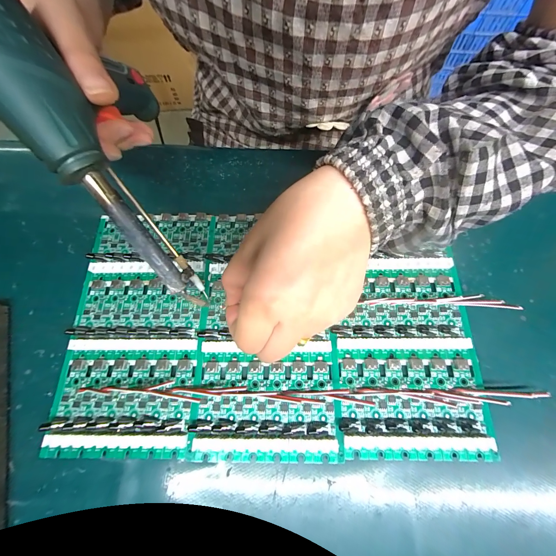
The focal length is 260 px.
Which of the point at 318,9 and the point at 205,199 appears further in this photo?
the point at 205,199

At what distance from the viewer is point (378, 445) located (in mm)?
167

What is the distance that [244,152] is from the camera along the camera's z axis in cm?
25.7

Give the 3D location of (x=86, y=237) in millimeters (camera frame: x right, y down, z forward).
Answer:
(-174, -37, 232)

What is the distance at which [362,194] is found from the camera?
0.14 m

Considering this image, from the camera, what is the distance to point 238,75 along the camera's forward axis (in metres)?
0.20

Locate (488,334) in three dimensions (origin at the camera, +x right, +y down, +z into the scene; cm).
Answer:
(15.9, 4.3, 19.4)

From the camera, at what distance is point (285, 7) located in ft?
0.49

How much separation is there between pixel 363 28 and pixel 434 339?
8.20 inches

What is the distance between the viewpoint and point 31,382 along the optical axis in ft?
0.63

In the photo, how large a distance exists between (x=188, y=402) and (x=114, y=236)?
158 millimetres

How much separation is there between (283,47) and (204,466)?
282 mm

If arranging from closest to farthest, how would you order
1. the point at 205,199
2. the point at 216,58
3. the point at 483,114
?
1. the point at 483,114
2. the point at 216,58
3. the point at 205,199

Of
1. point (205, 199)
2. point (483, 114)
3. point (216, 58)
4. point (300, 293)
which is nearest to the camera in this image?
point (300, 293)

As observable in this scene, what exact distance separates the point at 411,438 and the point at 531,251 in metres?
0.19

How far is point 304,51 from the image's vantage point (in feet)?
0.54

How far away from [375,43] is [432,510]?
0.967 ft

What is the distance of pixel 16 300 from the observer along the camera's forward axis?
21.6 cm

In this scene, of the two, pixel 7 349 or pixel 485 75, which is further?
pixel 7 349

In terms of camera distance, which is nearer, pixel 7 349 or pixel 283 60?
pixel 283 60

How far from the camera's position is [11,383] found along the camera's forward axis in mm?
192

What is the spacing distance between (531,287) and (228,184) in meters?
0.27

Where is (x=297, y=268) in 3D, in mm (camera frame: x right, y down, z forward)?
(10, -5, 133)
